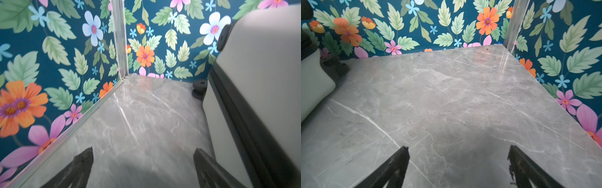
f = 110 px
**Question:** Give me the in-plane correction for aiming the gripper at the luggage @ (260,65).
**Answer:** It needs 13.6 cm right and 6.2 cm up.

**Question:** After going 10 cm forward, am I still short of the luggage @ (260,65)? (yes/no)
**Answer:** No.

